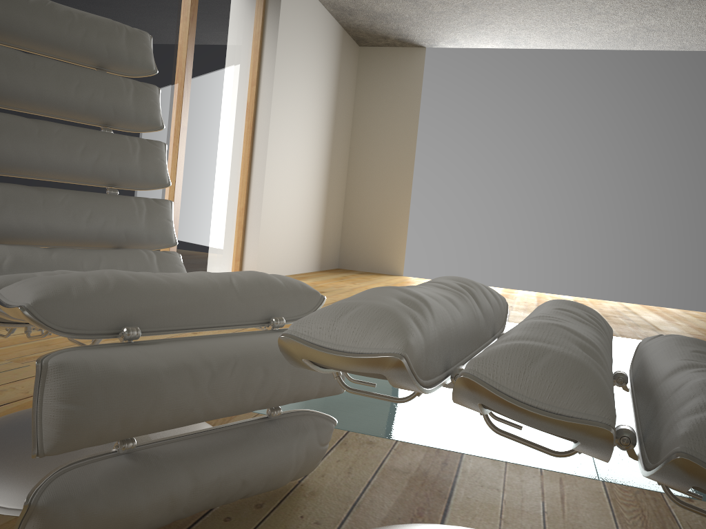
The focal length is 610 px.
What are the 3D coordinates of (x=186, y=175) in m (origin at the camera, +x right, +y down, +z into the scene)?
(-1.08, -0.45, 3.95)

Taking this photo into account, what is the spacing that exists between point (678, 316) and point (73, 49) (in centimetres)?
510

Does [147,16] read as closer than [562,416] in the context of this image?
No

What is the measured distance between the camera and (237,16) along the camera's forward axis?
437 centimetres

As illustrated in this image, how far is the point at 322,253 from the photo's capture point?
622 centimetres

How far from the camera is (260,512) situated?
1.04 m

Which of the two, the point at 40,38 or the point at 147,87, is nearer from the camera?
the point at 40,38

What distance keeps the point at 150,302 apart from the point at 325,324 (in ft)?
1.53

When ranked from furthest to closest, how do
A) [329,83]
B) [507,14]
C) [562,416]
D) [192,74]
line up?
1. [329,83]
2. [507,14]
3. [192,74]
4. [562,416]

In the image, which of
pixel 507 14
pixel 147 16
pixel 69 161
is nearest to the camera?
pixel 69 161

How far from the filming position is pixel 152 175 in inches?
60.4

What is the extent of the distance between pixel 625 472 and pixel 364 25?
5318 millimetres

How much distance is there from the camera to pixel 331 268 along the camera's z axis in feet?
21.5

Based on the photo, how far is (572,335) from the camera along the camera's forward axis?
0.57 metres

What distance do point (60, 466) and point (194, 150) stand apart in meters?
3.40

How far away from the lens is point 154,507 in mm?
865

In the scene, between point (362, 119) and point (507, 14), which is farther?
point (362, 119)

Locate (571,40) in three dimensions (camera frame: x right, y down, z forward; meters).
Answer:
(2.08, -1.96, 5.83)

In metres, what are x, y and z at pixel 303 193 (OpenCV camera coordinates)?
(-0.45, -0.47, 5.54)

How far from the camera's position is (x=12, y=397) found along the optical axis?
150 cm

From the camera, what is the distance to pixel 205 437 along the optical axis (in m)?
0.98

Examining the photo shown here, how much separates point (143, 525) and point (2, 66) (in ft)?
3.27

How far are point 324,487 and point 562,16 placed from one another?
16.7 ft
